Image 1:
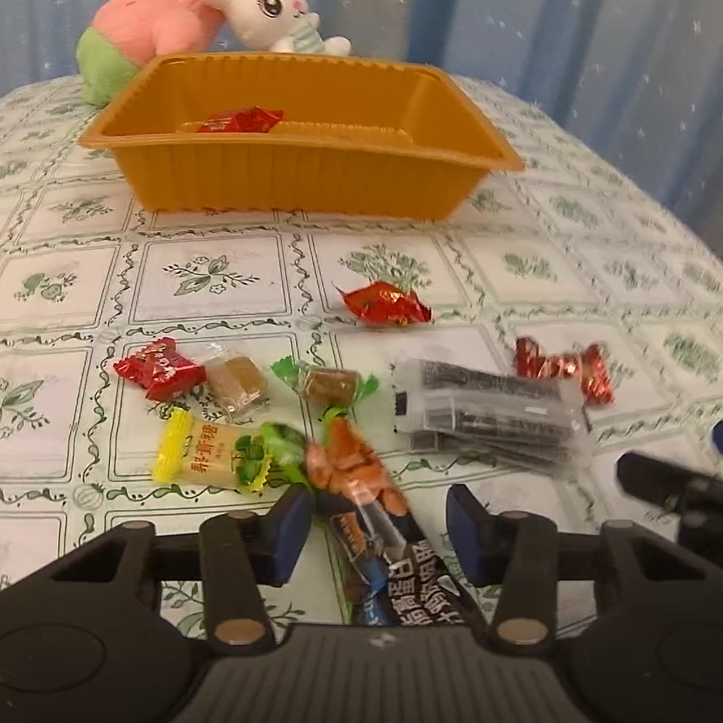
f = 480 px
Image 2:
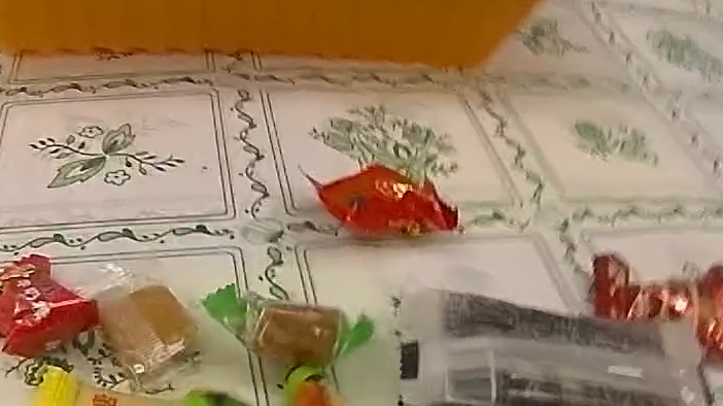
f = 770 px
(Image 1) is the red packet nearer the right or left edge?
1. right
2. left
2.

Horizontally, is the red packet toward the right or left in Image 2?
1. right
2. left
2.

